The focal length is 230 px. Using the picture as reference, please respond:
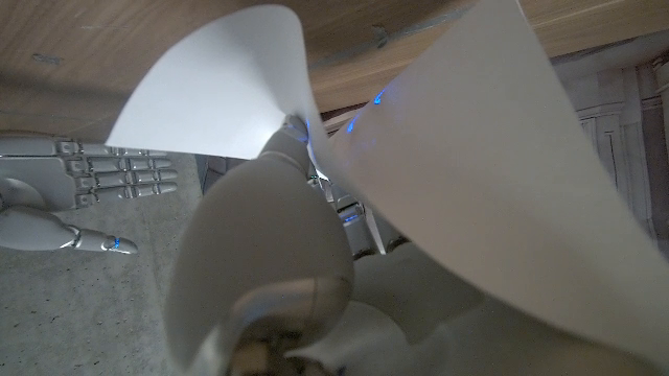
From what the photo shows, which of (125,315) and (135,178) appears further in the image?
(125,315)

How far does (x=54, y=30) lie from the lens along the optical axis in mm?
202

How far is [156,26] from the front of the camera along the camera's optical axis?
0.212 metres

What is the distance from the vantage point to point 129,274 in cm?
68.5

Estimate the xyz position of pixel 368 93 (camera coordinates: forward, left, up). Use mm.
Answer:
(483, -79, 194)

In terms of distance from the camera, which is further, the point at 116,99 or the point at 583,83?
the point at 583,83

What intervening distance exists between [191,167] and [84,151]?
0.562m

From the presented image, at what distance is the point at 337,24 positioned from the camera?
240 millimetres

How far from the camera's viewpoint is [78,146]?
0.303 metres

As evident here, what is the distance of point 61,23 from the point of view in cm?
19.4

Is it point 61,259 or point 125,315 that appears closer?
point 61,259

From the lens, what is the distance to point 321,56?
0.303 metres

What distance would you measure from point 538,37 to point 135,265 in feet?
3.404

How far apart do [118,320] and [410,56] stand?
3.071 ft

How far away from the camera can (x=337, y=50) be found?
0.956 feet

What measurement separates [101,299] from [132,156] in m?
0.534

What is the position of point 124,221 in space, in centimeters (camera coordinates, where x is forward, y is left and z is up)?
(68.6, 60.6, -7.3)

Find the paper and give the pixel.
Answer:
(491,157)
